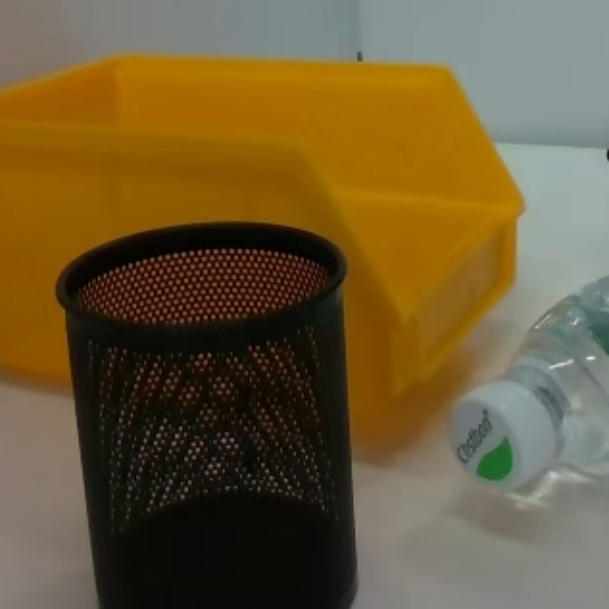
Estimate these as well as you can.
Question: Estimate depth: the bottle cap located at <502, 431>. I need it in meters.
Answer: It's roughly 0.366 meters from the lens.

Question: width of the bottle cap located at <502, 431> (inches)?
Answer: That'd be about 1.3 inches.

